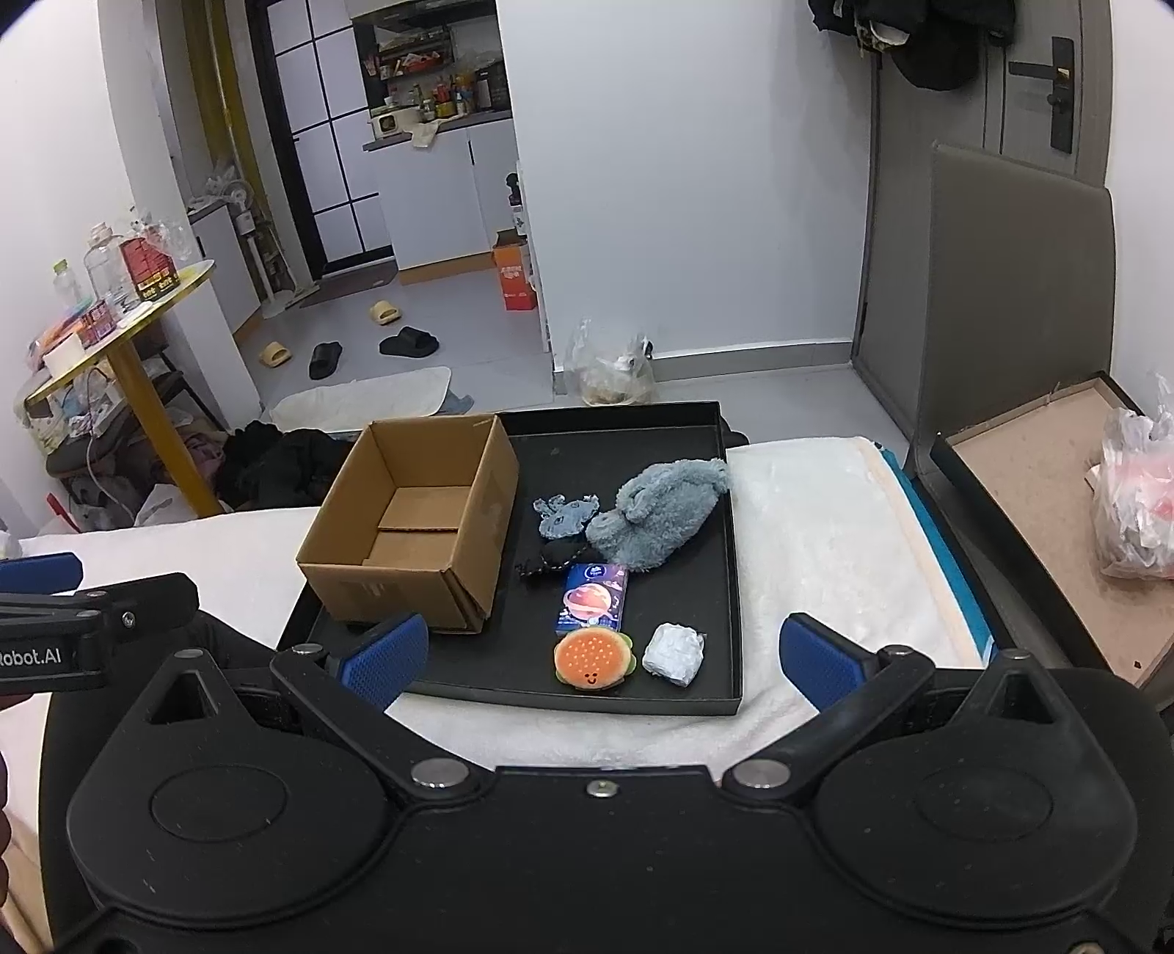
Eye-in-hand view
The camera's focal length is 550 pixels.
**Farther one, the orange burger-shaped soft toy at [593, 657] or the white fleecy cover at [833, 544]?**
white fleecy cover

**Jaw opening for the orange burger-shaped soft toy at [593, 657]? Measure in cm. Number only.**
5.8

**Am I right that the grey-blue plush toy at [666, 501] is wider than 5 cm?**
yes

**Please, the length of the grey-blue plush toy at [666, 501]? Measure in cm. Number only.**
12.2

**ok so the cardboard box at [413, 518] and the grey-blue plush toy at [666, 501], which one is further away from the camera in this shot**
cardboard box

